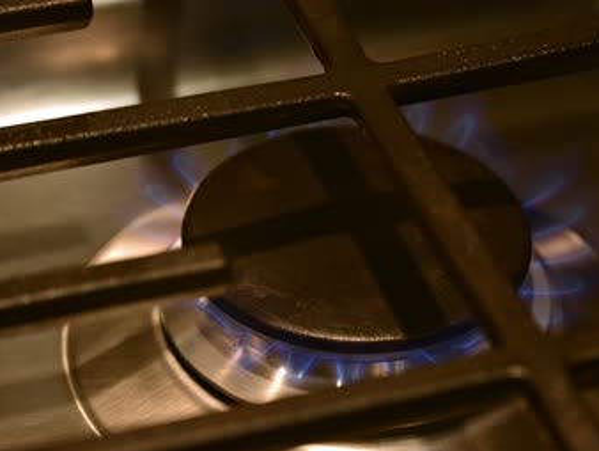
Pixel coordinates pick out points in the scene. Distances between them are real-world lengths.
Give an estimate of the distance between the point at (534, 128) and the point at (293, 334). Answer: I'd say 0.11 meters.
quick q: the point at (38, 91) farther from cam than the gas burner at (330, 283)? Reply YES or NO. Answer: YES
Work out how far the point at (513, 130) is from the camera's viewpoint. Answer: That's 0.45 meters.
